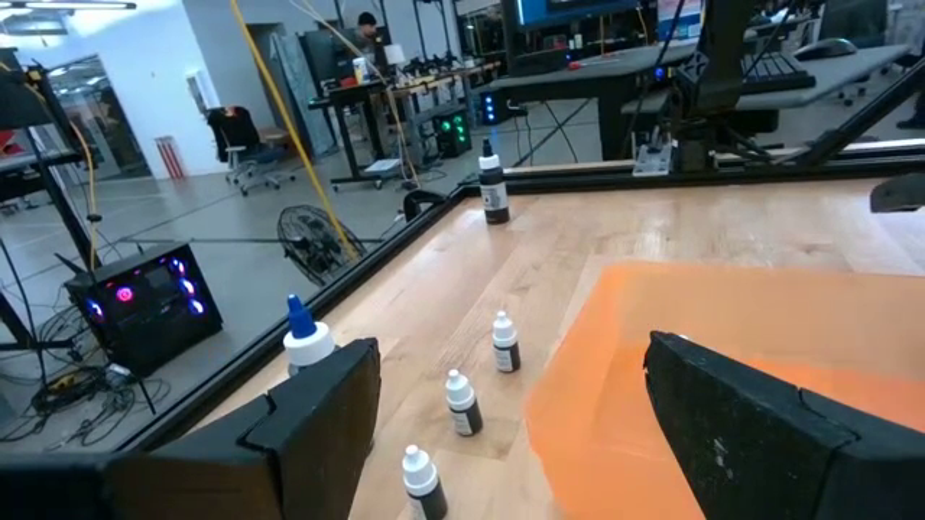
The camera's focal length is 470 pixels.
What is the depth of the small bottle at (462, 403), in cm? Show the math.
Physical size: about 4.6 cm
Opposite edges: (454, 370), (471, 435)
Size in pixels = sqrt((471 - 454)^2 + (435 - 370)^2) = 67 px
Depth = focal length * physical size / size in pixels = 470 * 4.6 / 67 = 32.3 cm
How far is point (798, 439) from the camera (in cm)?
6.3
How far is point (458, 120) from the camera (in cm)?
482.8
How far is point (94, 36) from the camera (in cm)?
480.5
